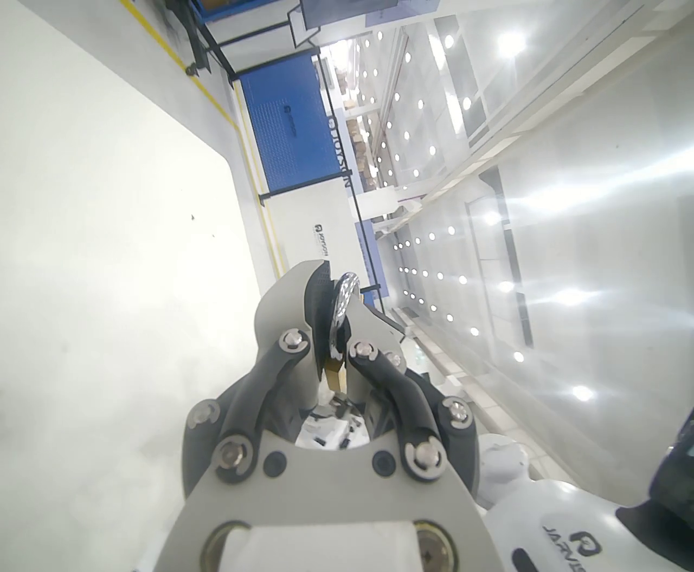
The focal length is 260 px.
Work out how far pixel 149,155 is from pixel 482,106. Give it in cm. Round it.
Estimated: 507 cm.
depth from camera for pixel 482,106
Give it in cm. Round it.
392 cm from the camera.
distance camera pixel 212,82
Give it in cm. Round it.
It's roughly 249 cm from the lens.
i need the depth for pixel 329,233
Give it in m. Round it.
Roughly 3.14 m.
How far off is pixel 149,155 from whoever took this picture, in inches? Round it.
16 in.
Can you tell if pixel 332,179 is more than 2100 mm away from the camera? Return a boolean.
True
